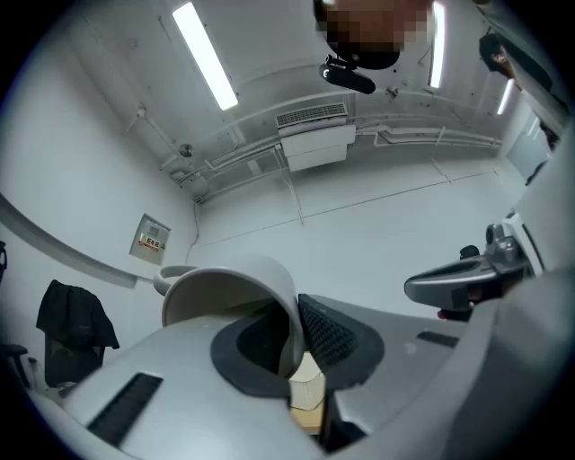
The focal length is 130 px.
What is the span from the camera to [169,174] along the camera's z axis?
1687 millimetres

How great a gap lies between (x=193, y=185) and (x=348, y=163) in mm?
2605

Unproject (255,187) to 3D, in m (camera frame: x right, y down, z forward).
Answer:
(-0.568, -0.727, 2.215)

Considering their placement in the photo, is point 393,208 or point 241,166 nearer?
point 393,208

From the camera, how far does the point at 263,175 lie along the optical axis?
6.915ft

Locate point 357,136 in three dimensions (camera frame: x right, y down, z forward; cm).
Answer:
(97.4, -134.7, 159.7)

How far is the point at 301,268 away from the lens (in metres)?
1.424

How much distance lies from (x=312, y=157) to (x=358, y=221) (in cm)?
105.4

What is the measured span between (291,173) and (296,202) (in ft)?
2.200

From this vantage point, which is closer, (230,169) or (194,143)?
(194,143)

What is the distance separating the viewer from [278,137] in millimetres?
1670

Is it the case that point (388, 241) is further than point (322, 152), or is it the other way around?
point (322, 152)

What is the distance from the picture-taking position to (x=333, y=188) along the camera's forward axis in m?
1.805

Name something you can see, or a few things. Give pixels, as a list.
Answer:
- cup (235,290)

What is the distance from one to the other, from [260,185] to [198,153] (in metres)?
1.150

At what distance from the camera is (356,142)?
168.8cm

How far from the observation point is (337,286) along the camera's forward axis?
1.246 m

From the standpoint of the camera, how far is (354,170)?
1865 millimetres
